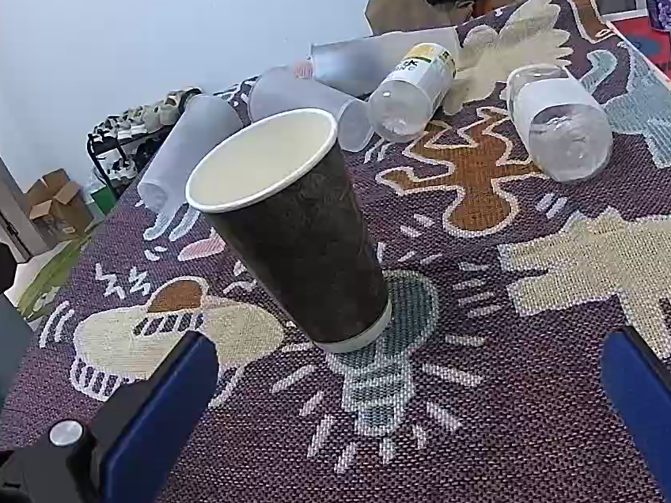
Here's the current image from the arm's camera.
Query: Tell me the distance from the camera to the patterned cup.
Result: 21.3 centimetres
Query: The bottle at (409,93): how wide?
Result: 6.0 centimetres
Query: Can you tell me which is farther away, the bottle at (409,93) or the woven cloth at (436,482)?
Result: the bottle
